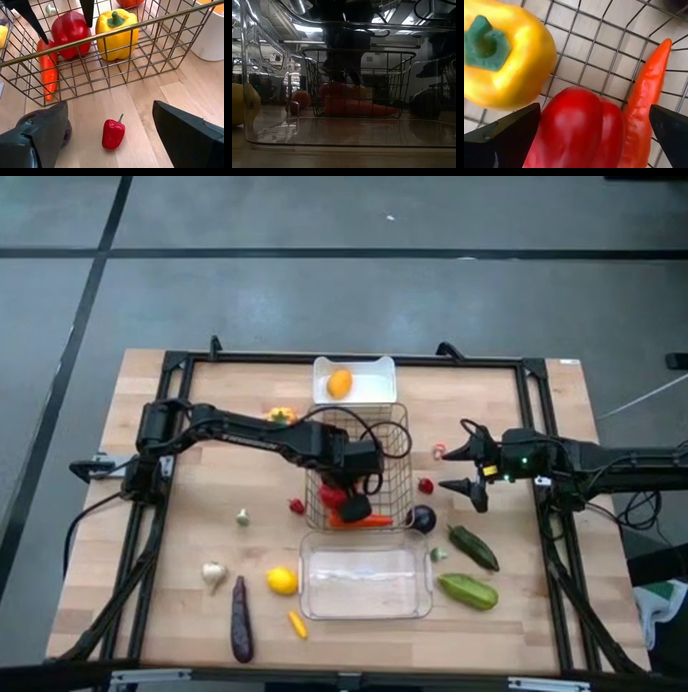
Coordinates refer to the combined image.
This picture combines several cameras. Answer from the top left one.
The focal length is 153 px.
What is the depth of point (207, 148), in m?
0.06
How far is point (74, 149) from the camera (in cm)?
20.4
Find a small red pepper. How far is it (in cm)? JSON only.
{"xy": [113, 133], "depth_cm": 18.3}
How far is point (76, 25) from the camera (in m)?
0.27
